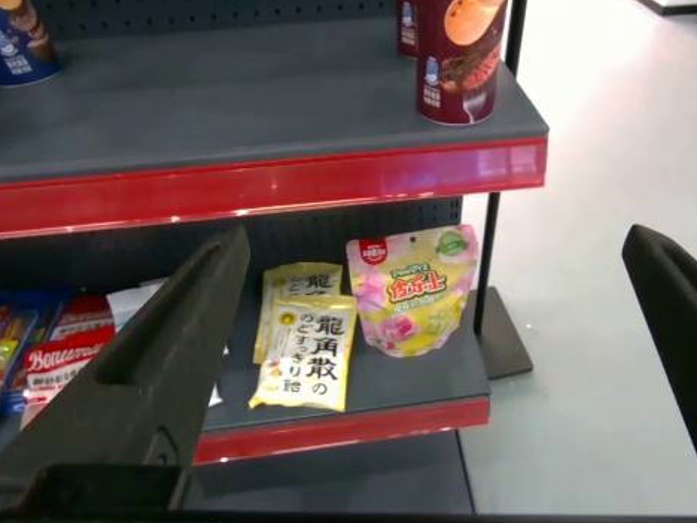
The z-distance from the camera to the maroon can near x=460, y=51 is 35 centimetres.
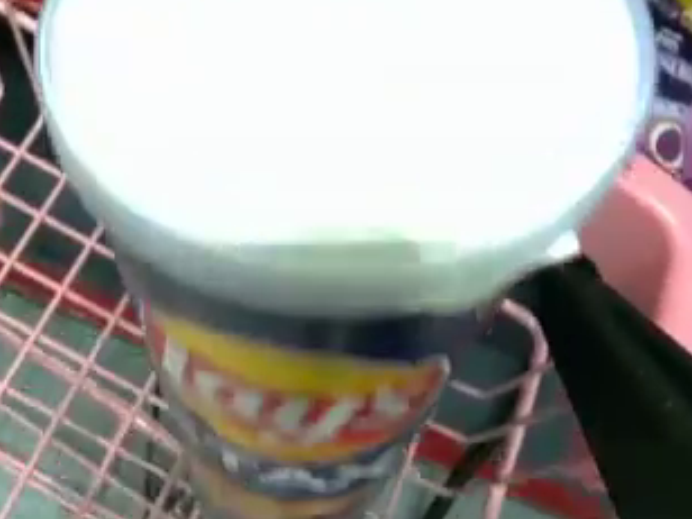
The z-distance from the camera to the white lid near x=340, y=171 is 9 centimetres.
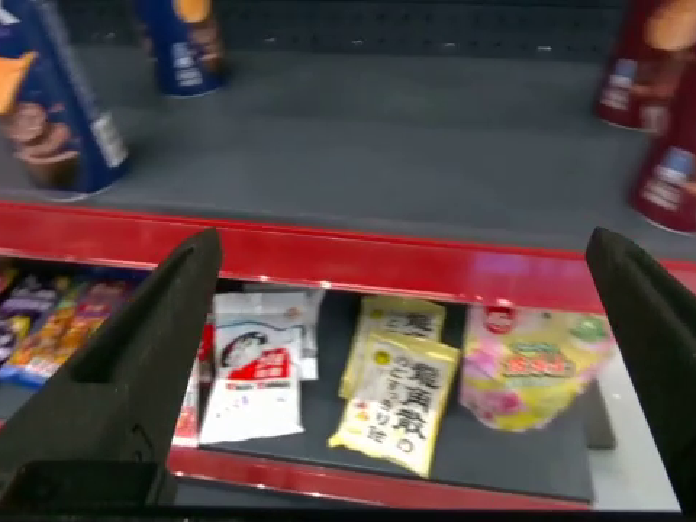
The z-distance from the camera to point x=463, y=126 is 40 centimetres.
